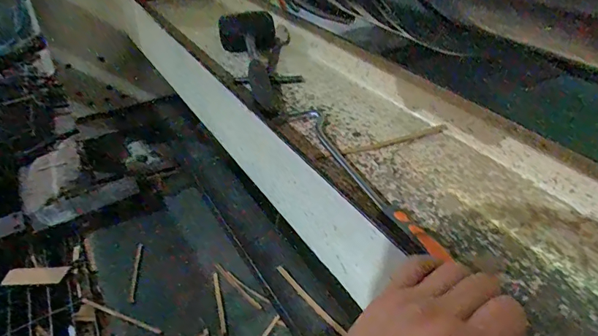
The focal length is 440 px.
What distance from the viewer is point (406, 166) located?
48.4 cm

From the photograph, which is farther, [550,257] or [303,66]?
[303,66]

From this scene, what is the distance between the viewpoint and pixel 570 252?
37.0 centimetres

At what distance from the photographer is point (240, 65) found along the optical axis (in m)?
0.75

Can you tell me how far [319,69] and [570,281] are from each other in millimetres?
522

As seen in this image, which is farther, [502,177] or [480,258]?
[502,177]

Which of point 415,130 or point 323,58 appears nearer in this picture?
point 415,130

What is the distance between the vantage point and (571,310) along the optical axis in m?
0.32

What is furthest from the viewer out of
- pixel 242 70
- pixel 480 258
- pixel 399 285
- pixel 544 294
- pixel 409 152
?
pixel 242 70

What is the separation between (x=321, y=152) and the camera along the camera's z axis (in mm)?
509

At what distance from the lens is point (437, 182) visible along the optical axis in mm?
457

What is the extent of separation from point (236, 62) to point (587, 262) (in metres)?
0.58

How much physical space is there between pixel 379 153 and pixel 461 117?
10.7cm

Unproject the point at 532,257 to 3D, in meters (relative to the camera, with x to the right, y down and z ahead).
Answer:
(0.196, 0.075, 0.365)

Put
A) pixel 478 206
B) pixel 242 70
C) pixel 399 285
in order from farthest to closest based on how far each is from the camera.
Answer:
pixel 242 70 → pixel 478 206 → pixel 399 285

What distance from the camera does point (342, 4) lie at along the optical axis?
77.6cm

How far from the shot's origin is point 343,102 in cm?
62.3

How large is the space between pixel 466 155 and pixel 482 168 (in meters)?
0.03

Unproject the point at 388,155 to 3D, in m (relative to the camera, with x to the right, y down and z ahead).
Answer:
(0.102, -0.015, 0.499)

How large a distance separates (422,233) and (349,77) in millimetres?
401

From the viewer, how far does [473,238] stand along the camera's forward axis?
38.8 cm

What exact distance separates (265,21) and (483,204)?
50.8 centimetres

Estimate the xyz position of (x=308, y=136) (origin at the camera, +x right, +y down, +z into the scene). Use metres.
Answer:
(0.012, -0.039, 0.542)
